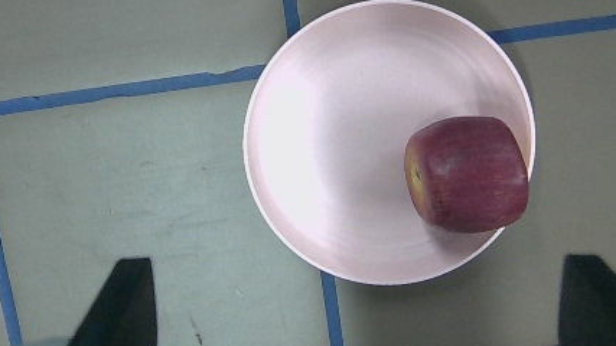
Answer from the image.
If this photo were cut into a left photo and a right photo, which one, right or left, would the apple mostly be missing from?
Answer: left
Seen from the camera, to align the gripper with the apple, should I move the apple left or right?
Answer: left
